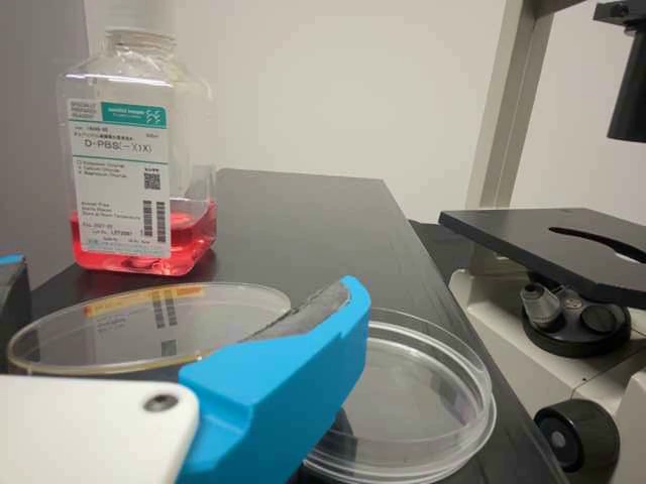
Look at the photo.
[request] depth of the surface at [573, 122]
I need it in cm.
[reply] 105.3 cm
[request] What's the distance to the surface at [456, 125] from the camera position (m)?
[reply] 1.080 m
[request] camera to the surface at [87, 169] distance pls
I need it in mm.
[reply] 256 mm
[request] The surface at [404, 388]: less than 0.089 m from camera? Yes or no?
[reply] No
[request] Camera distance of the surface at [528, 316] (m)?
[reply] 0.366 m
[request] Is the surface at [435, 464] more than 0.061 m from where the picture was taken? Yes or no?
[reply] Yes
